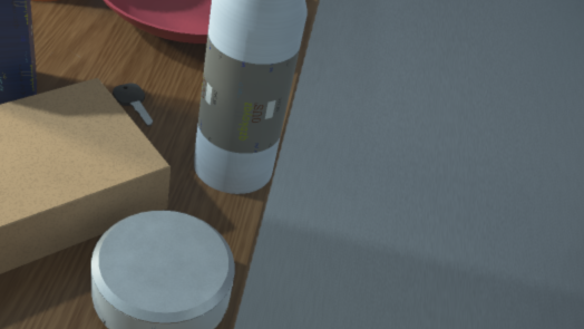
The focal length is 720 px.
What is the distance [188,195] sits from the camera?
51.5cm

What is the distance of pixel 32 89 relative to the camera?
1.685 feet

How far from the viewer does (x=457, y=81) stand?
1.85 m

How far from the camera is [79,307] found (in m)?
0.43

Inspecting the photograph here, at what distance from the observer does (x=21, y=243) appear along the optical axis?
431 mm

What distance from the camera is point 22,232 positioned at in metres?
0.43

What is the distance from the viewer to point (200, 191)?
20.46 inches

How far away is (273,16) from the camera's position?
0.43m

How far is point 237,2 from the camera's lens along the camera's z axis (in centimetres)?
42.8
